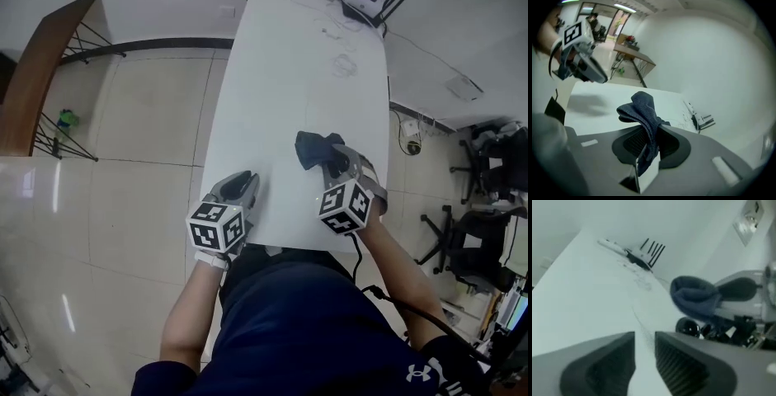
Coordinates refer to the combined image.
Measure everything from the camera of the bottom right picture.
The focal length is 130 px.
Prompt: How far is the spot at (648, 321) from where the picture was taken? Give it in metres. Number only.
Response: 0.412

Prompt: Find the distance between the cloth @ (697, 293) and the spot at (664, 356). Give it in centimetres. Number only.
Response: 12.4

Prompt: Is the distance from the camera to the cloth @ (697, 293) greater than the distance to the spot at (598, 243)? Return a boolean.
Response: false

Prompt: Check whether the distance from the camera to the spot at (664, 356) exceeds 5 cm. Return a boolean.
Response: true

